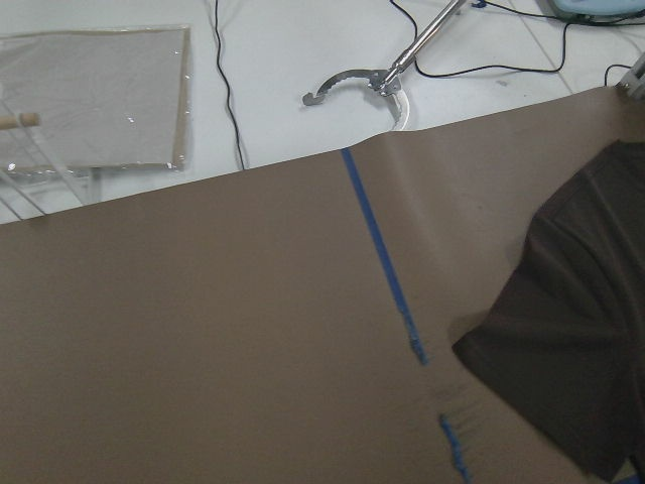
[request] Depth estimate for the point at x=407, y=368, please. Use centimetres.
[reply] Approximately 43.8 cm
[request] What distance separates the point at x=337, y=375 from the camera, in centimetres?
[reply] Approximately 43.3 cm
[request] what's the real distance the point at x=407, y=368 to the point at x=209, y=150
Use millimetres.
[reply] Approximately 410 mm
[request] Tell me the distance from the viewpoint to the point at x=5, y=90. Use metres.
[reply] Approximately 0.682 m
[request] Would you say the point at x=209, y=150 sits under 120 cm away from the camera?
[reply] Yes
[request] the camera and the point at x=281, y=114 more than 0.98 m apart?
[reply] No
